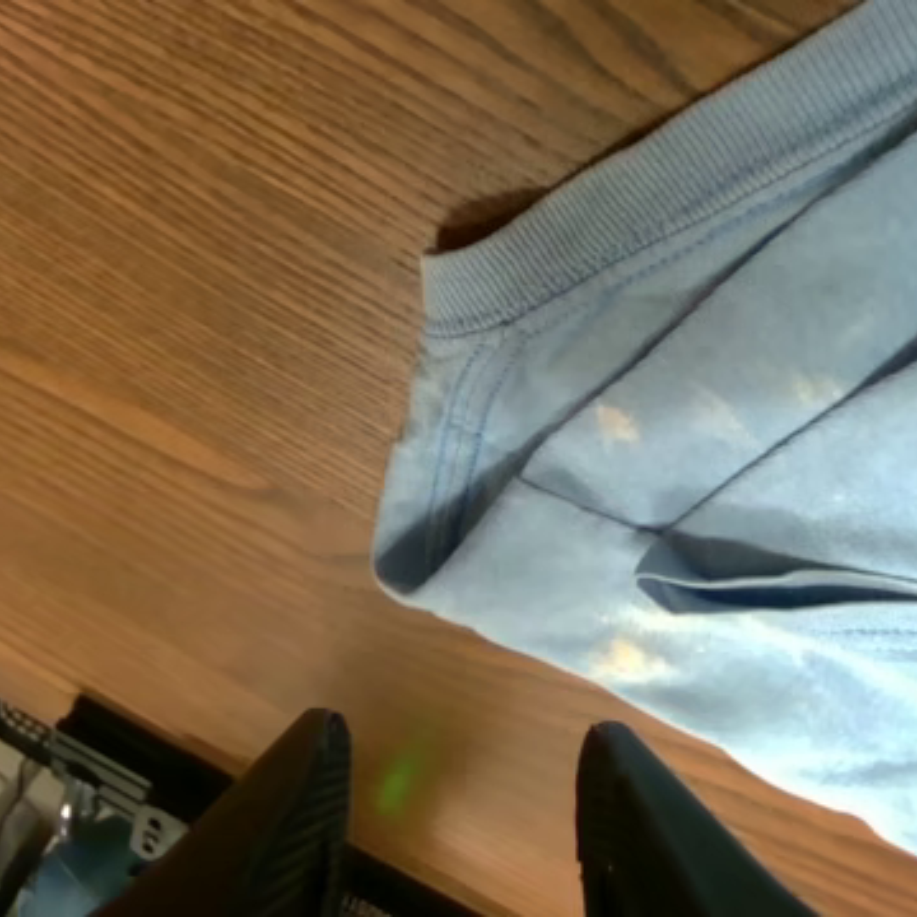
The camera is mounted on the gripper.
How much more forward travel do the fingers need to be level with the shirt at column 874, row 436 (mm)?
82 mm.
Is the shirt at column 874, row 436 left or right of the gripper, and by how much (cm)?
8.3 cm right.
